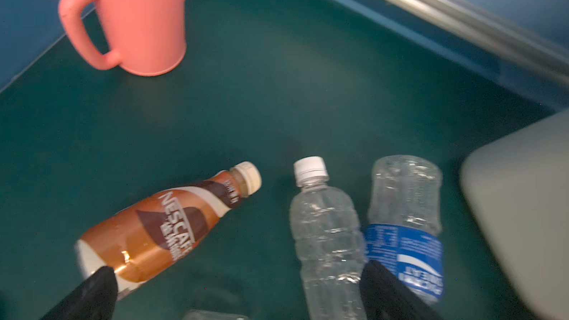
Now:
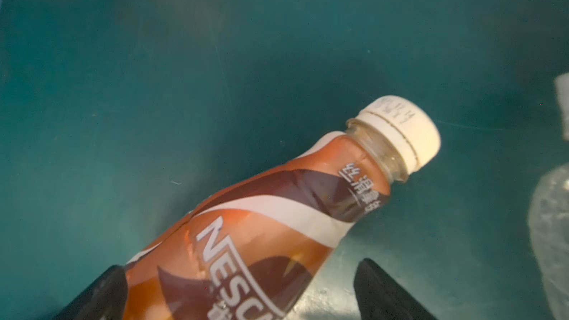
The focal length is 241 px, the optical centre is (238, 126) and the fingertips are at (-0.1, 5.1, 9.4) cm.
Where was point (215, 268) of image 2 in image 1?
[167, 207]
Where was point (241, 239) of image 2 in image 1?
[182, 198]
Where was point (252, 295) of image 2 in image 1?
[182, 220]
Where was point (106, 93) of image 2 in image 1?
[93, 135]
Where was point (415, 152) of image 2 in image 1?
[252, 184]
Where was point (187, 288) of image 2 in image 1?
[153, 215]
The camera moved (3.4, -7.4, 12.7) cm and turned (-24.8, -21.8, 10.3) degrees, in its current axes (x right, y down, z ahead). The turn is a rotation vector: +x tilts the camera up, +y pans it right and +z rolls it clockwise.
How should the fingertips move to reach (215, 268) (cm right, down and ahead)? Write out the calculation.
Same point in image 1: (167, 207)
Lens distortion: small
Corrected for the turn = (167, 207) rotated by (24.8, 21.8, -10.3) degrees = (268, 101)
Shift in y = 101 − 268 = -167 px
Pixels from centre = 101 − 126 = -25 px
Depth = (focal length × move down − pixels from centre × move ahead) / shift = (241 × (-7.4) − (-25) × 12.7) / (-167) = (-1783.4 − (-317.5)) / (-167) = -1465.9 / (-167) = 8.8 cm
Right of the camera ≈ -0.8 cm
Down from the camera ≈ 4.8 cm
From the fingertips = (right, down, depth) − fingertips = (-0.8, 4.8, 8.8) − (-0.1, 5.1, 9.4) = (-0.7, -0.3, -0.6) cm
Would the fingertips close on that exact spot? yes
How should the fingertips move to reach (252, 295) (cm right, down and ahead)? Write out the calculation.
Same point in image 1: (182, 220)
Lens distortion: small
Corrected for the turn = (182, 220) rotated by (24.8, 21.8, -10.3) degrees = (284, 110)
Shift in y = 110 − 295 = -185 px
Pixels from centre = 110 − 126 = -16 px
Depth = (focal length × move down − pixels from centre × move ahead) / shift = (241 × (-7.4) − (-16) × 12.7) / (-185) = (-1783.4 − (-203.2)) / (-185) = -1580.2 / (-185) = 8.5 cm
Right of the camera ≈ 0.5 cm
Down from the camera ≈ 5.6 cm
From the fingertips = (right, down, depth) − fingertips = (0.5, 5.6, 8.5) − (-0.1, 5.1, 9.4) = (0.6, 0.5, -0.9) cm
Would the fingertips close on that exact spot? yes
